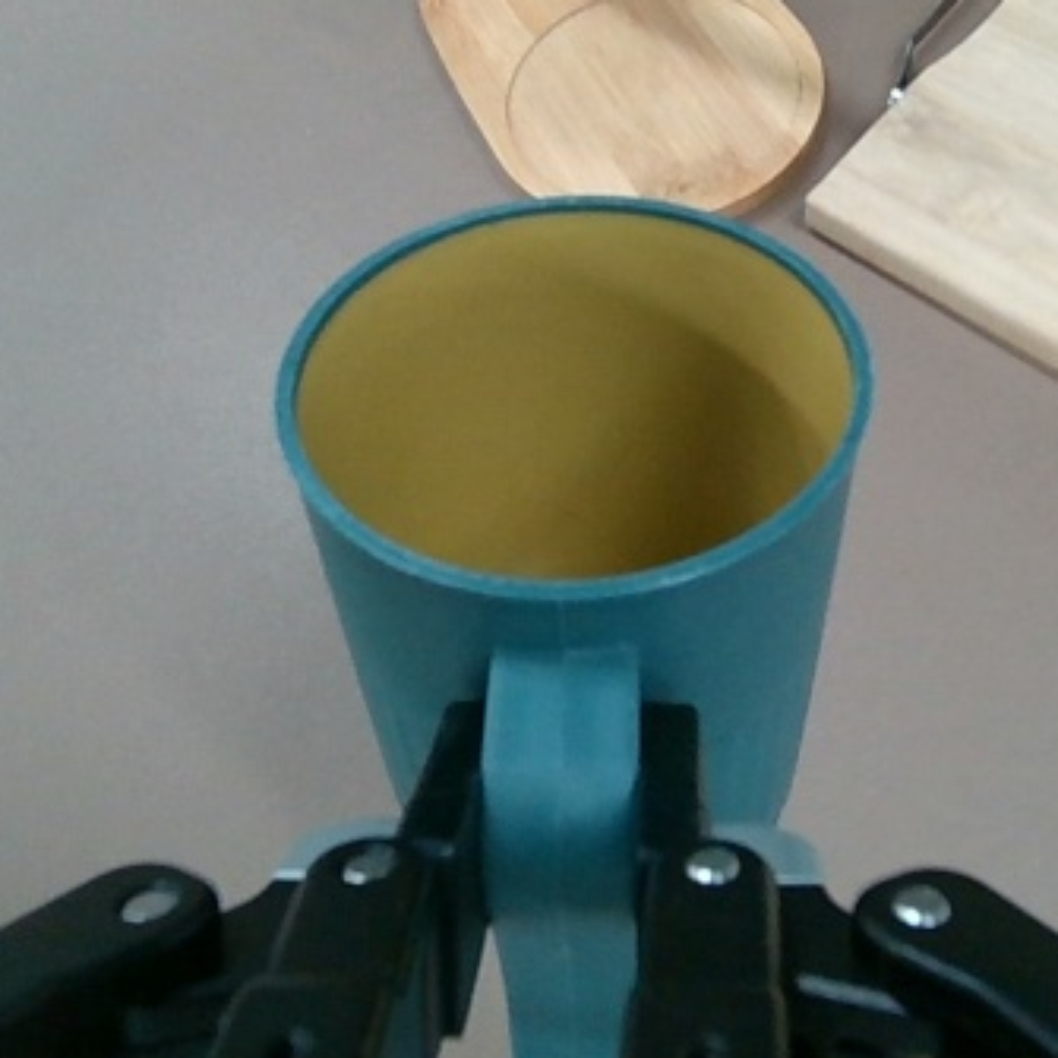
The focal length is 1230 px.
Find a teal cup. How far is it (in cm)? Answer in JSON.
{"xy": [576, 418], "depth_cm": 20.3}
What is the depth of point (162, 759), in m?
0.386
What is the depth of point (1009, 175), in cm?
44.2
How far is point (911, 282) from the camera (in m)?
0.437
